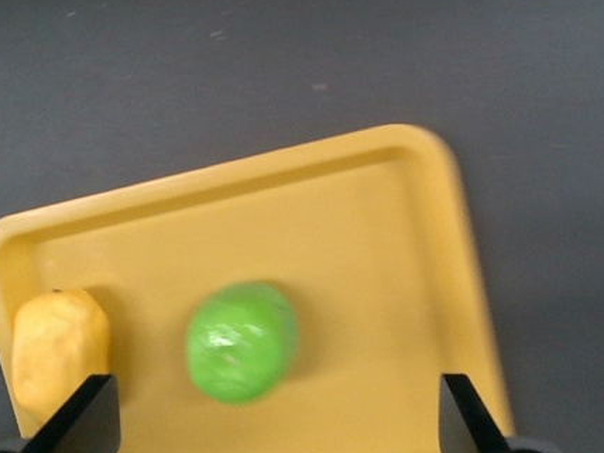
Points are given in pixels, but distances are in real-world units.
Query: Please give distance of the point at (74, 27) from the point at (429, 33).
Result: 0.250m
Query: Give me the depth of the apple. It may not be in the frame, in which case answer "N/A".
Result: 0.331m
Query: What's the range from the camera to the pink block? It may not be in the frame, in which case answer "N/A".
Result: N/A
Query: What's the camera depth reading for the tray at pixel (230, 178)? It may not be in the frame, in which case answer "N/A".
Result: 0.361m
